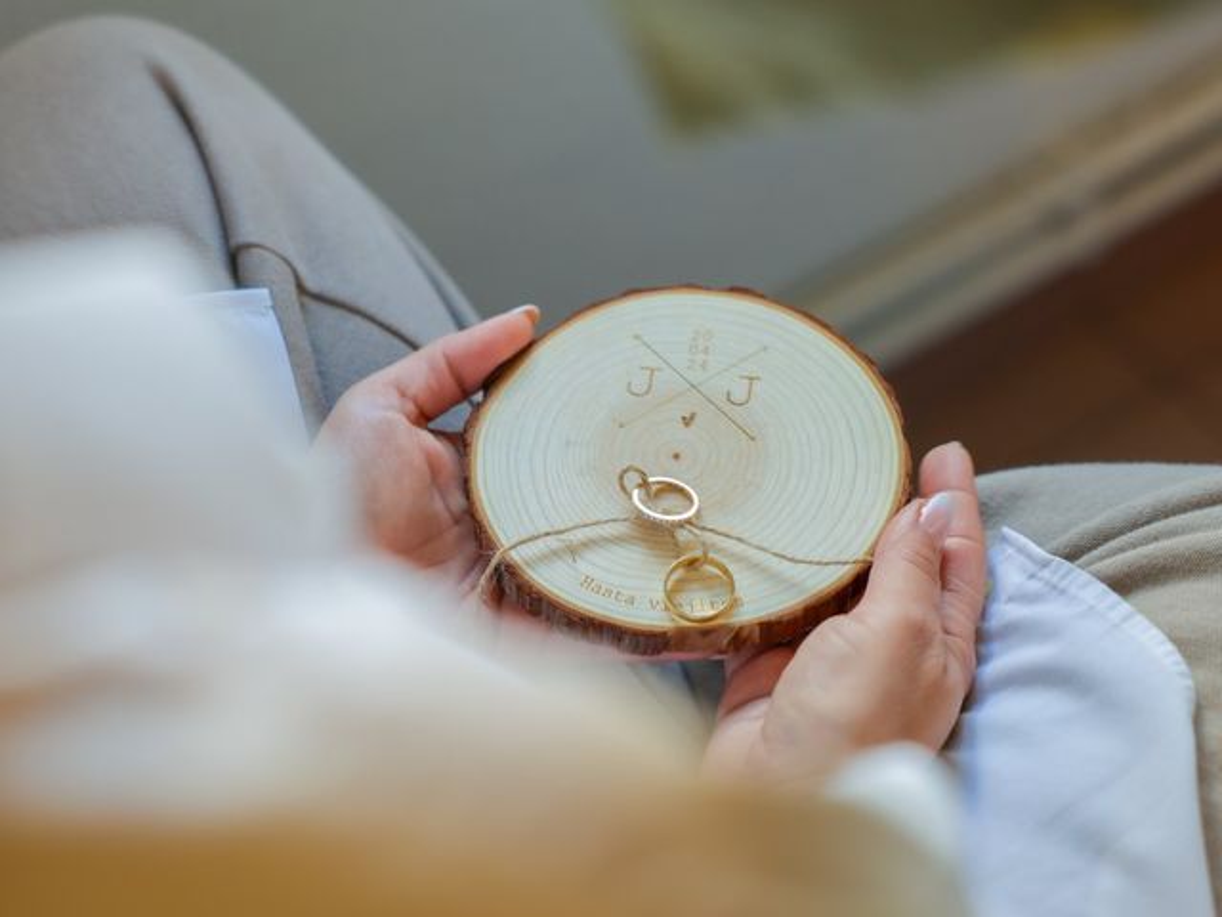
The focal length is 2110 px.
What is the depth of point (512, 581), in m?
0.583
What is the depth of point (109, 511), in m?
0.409
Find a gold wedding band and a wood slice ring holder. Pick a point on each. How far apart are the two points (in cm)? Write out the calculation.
Gold wedding band: at (703, 604), depth ≈ 57.7 cm
Wood slice ring holder: at (701, 436), depth ≈ 60.9 cm
Difference in the image plane ≈ 4.6 cm
Depth difference = 60.9 − 57.7 = 3.2 cm
Total distance = √(difference in the image plane² + depth difference²) = √(4.6² + 3.2²) = 5.6 cm
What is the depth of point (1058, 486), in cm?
62.6
